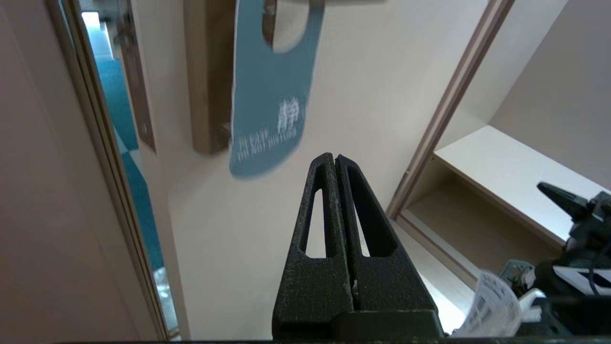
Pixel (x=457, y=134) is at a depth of 1.080 meters.
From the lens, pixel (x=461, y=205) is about 1.384 meters away.
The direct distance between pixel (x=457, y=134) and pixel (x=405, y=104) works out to 0.513 meters.
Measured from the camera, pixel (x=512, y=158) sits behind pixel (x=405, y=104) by 0.435 meters.
